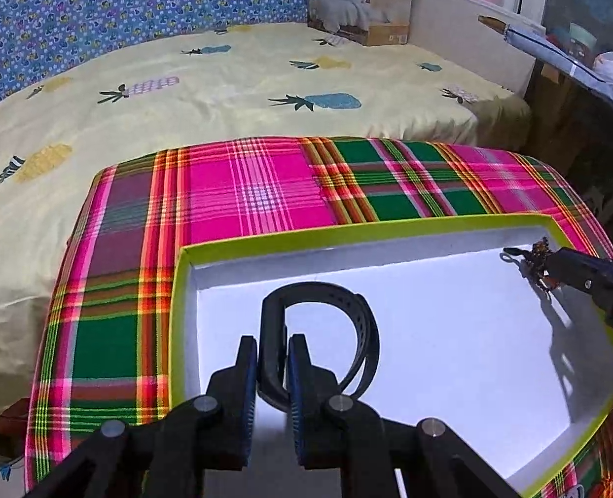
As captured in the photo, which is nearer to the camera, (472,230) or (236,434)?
(236,434)

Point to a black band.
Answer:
(354, 320)

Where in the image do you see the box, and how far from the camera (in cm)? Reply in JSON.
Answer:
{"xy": [224, 253], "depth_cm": 14.1}

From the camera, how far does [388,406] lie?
123 mm

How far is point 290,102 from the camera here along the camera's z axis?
1.657 feet

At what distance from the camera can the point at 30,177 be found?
0.318 meters

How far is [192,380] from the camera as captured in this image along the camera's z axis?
114 mm

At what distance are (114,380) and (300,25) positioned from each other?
4.960 ft

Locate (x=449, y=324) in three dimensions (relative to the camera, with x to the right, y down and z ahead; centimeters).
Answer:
(8.2, 4.1, 15.5)

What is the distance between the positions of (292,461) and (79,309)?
13.8 cm

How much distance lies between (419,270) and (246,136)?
0.316 metres

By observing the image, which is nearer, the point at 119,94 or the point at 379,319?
the point at 379,319

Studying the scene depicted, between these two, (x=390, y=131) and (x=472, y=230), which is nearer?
(x=472, y=230)

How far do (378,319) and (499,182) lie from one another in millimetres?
232

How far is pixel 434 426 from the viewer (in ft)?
0.211

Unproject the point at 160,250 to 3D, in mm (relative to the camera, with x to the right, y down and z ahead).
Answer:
(-87, 0, 167)

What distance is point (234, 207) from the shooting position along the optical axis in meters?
0.198

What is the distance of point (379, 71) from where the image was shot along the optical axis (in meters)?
0.745

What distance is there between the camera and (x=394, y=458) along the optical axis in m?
0.061
